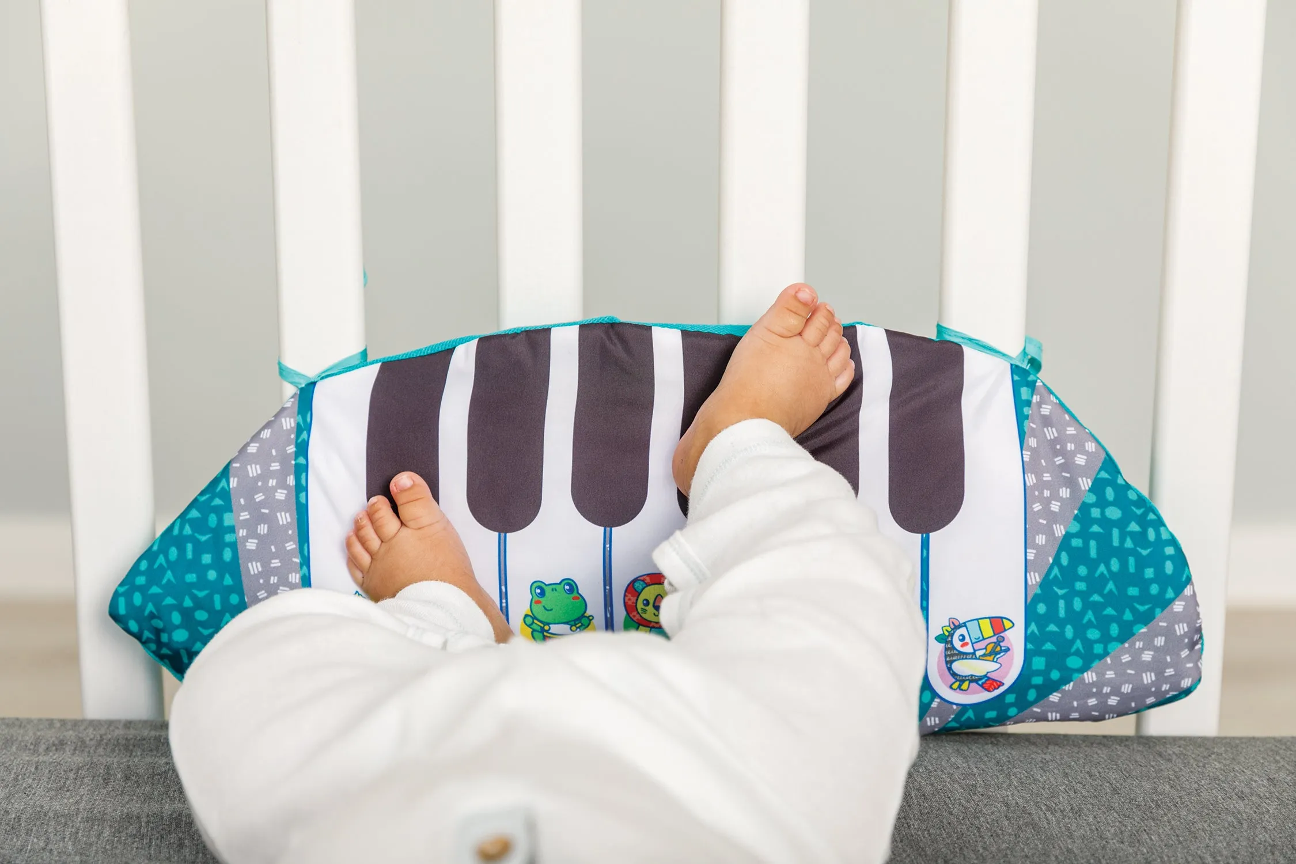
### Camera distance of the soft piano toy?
608 millimetres

